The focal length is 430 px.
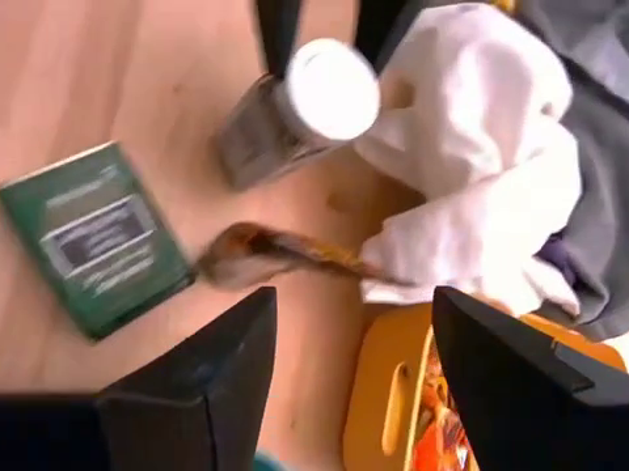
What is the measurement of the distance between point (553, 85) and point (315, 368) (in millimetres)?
214

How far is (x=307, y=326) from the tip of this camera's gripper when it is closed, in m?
0.178

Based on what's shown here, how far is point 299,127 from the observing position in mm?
178

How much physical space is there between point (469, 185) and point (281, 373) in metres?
0.160

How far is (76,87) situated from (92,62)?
1.8 centimetres

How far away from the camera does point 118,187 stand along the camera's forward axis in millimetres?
209

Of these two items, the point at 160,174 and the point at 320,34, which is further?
the point at 320,34

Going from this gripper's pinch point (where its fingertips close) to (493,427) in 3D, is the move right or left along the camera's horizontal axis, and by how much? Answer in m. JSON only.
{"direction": "right", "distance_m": 0.024}

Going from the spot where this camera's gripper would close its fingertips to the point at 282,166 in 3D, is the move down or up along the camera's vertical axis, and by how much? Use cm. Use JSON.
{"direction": "up", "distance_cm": 5.3}

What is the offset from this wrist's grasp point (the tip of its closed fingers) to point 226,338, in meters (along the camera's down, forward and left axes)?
(0.000, -0.034, 0.027)

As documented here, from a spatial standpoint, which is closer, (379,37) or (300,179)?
(379,37)

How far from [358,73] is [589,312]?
0.668ft

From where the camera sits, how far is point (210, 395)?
0.060 metres

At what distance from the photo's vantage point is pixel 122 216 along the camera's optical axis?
0.209m

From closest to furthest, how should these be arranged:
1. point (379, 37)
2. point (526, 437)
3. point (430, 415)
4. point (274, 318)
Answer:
point (526, 437) → point (274, 318) → point (379, 37) → point (430, 415)

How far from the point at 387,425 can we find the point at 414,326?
0.058m

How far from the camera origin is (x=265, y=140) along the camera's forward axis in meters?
0.208

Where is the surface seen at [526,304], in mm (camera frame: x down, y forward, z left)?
(40, 248, -125)

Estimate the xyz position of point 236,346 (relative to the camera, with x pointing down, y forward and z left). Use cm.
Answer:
(1.9, 7.2, 1.3)

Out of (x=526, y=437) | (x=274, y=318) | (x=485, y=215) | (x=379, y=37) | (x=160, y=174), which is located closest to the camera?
(x=526, y=437)

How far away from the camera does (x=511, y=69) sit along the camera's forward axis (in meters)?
0.210

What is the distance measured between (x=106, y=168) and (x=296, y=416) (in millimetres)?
184

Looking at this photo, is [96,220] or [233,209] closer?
[96,220]

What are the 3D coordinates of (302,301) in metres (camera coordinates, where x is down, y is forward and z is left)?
(0.044, 0.282, 0.008)

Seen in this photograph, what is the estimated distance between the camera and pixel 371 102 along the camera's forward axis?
0.190m

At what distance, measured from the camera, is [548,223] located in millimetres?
227

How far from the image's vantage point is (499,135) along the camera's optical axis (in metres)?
0.217
